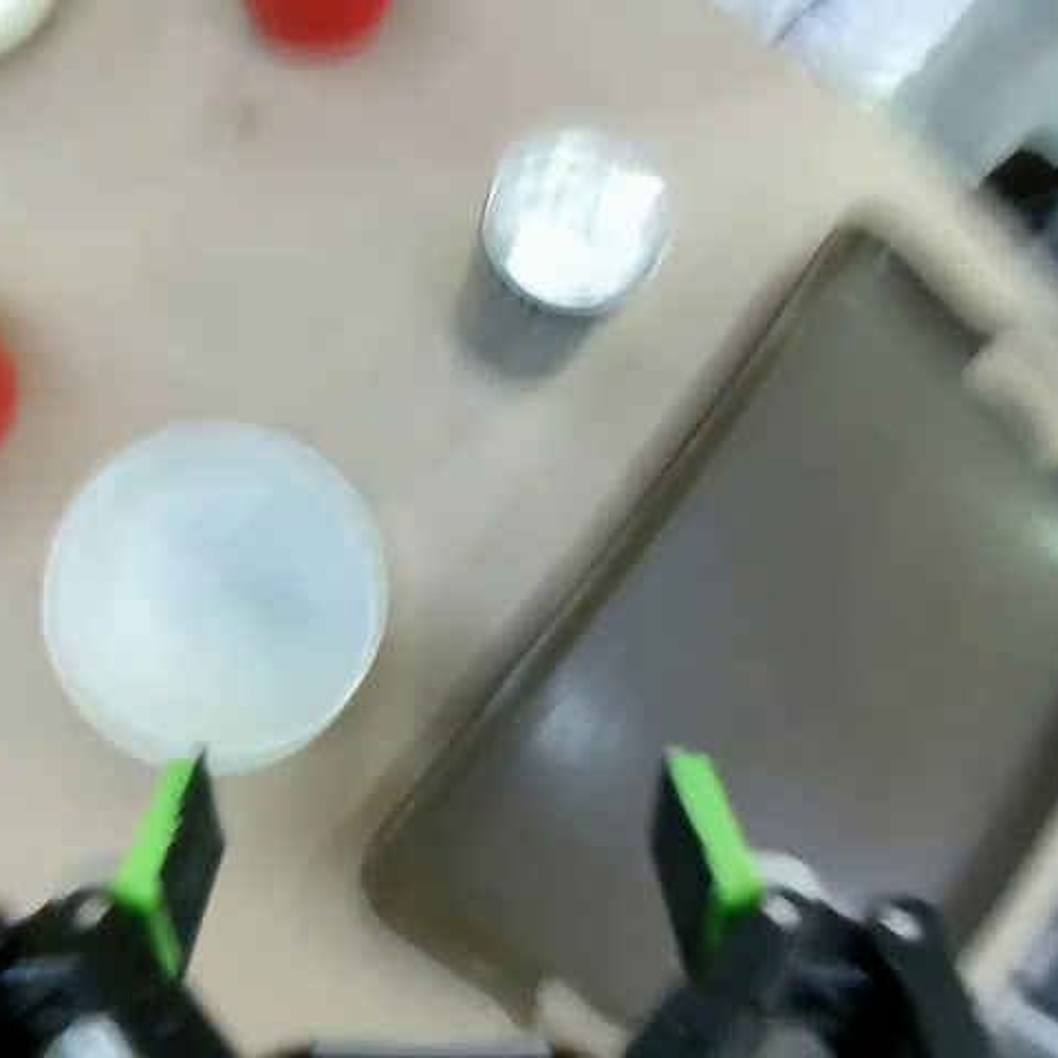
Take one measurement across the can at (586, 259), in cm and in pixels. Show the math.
True size ~ 4.6 cm
Endpoints: (481, 232), (648, 275)
Size in the image = sqrt((648 - 481)**2 + (275 - 232)**2) = 172 px
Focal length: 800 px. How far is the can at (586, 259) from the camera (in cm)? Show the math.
Distance = focal length * true size / size in the image = 800 * 4.6 / 172 = 21.4 cm
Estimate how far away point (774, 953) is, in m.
0.082
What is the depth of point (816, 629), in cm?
31.1
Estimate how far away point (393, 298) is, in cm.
31.0
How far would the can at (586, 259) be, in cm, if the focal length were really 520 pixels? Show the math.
Distance = focal length * true size / size in the image = 520 * 4.6 / 172 = 13.9 cm
